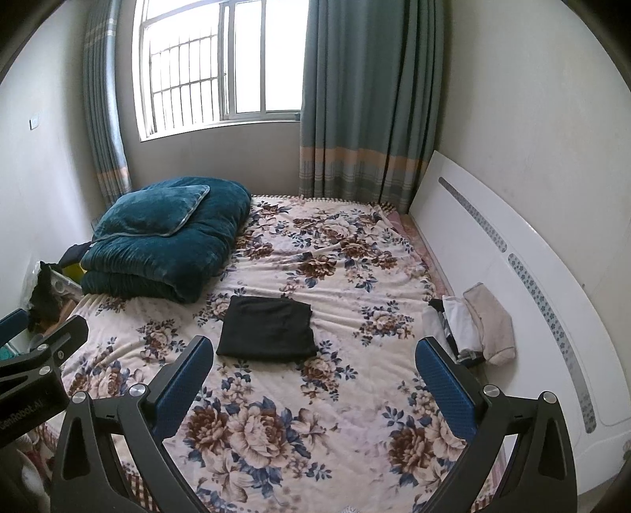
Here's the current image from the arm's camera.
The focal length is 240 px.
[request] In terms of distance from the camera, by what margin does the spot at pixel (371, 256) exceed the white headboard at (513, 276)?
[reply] ~45.7 cm.
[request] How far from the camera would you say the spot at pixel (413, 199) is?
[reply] ~153.2 cm.
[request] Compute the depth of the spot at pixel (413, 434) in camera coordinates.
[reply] ~53.6 cm.
